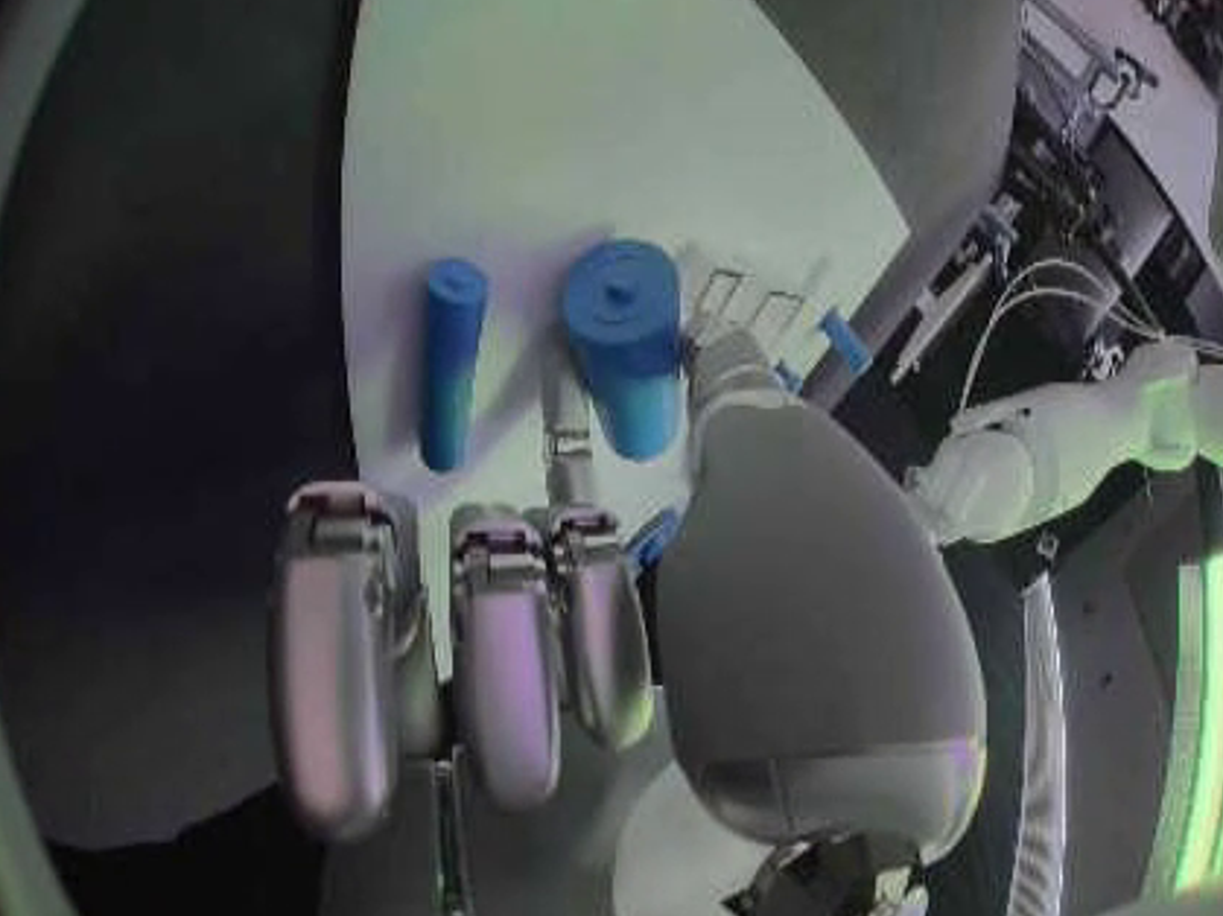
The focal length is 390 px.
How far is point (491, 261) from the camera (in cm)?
9.1
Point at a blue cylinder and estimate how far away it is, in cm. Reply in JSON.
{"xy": [456, 290], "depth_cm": 7.6}
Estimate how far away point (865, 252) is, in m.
0.248
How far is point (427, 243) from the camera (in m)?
0.076
